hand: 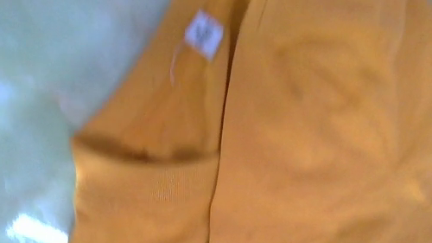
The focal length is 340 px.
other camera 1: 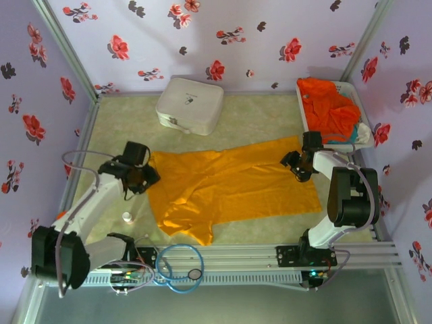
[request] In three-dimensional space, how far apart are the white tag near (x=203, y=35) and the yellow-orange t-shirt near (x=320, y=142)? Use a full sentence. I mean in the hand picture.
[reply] A string stretched from the white tag near (x=203, y=35) to the yellow-orange t-shirt near (x=320, y=142) would measure 9.2 centimeters.
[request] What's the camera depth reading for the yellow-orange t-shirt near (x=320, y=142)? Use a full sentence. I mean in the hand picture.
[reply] The camera sees the yellow-orange t-shirt near (x=320, y=142) at a depth of 19.9 centimeters.
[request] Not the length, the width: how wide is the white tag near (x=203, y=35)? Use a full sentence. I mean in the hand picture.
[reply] The span of the white tag near (x=203, y=35) from edge to edge is 1.8 centimeters.
